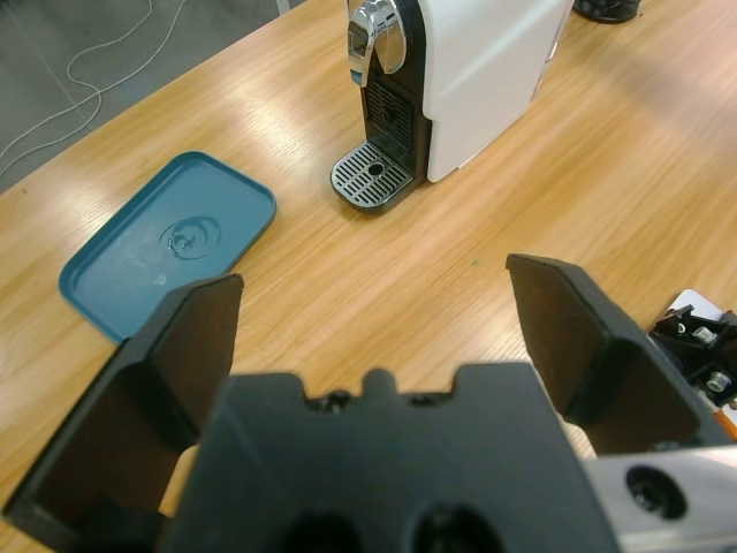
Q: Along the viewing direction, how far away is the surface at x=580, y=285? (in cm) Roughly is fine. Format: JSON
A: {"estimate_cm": 9}
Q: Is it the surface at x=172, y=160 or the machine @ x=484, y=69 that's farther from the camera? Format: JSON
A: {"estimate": "surface at x=172, y=160"}
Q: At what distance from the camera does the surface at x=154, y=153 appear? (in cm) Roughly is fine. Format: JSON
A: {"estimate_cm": 46}
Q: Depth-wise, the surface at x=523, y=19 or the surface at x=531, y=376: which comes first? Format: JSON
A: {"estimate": "surface at x=531, y=376"}
